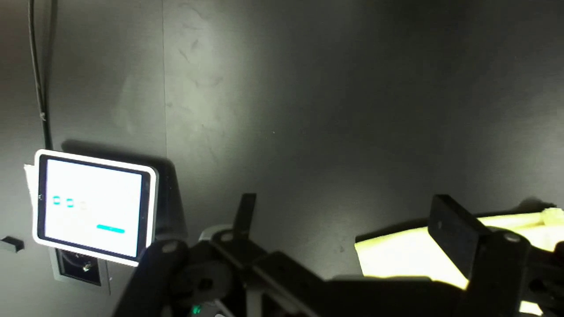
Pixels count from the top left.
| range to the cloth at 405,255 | 0.53 m. |
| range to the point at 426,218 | 0.52 m. |
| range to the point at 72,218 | 0.65 m. |
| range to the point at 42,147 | 0.69 m. |
